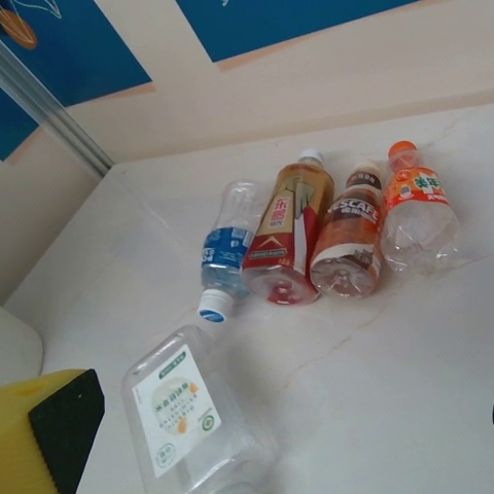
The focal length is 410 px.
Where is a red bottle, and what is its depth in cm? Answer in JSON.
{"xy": [286, 232], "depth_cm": 36.2}
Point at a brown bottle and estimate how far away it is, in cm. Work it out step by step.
Location: (348, 240)
Edges: (323, 229), (381, 231)
Apparent size = √((381 - 323)² + (231 - 229)²) = 58 px
Physical size ≈ 5.0 cm
Depth = focal length × physical size / apparent size = 410 × 5.0 / 58 = 35.3 cm
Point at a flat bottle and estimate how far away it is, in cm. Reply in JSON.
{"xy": [186, 413], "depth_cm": 30.5}
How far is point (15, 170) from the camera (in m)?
0.710
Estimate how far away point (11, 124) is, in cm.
70.3
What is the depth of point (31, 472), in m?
0.071
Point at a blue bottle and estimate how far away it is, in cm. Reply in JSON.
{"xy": [224, 248], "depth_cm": 39.4}
